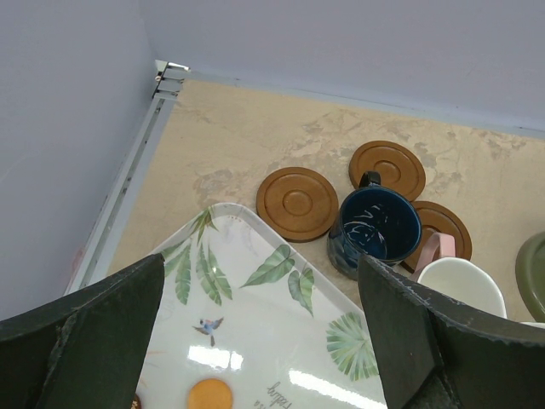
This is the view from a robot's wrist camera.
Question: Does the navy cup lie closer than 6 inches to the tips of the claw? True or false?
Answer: False

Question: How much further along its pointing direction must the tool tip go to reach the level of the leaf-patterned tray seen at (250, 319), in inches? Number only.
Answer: 3

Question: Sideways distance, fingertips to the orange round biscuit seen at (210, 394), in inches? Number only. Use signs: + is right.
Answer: -2

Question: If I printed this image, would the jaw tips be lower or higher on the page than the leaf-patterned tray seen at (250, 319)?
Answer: Higher

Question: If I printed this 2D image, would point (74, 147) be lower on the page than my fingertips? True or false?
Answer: False

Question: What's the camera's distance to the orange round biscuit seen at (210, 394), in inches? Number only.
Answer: 13

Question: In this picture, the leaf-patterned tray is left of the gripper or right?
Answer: left

